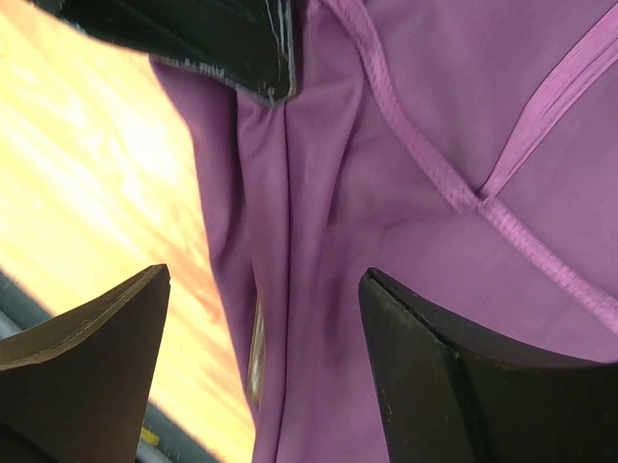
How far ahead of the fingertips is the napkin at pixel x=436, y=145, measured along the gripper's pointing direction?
5.1 centimetres
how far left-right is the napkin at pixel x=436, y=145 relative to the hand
right 7.1 centimetres
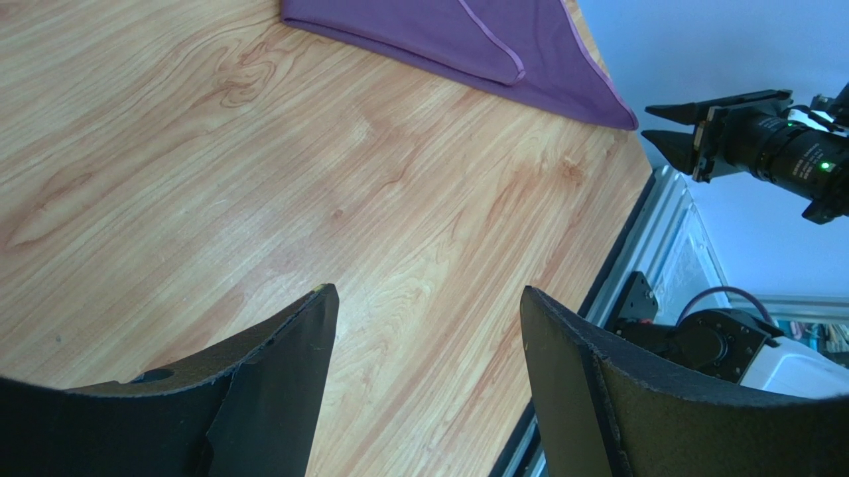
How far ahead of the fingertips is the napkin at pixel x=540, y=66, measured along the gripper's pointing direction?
35.1 centimetres
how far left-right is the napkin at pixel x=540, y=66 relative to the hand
right 11.3 centimetres
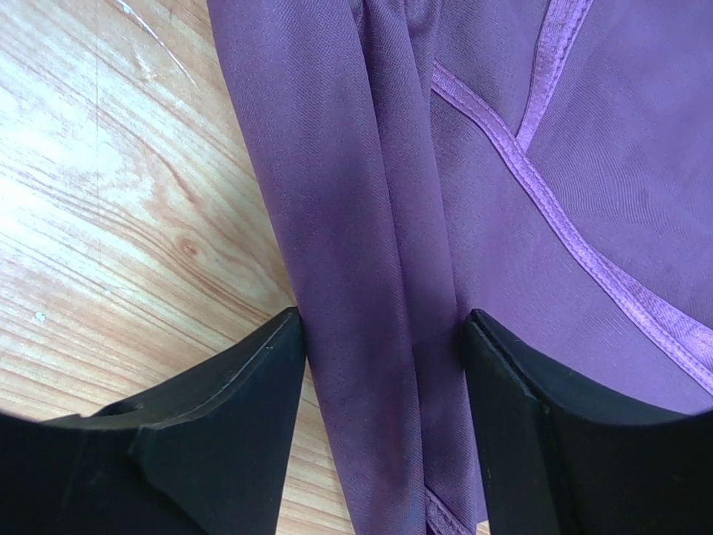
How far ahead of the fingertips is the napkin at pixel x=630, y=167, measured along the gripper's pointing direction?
7.2 centimetres
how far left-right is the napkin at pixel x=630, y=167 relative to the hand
right 10.0 centimetres
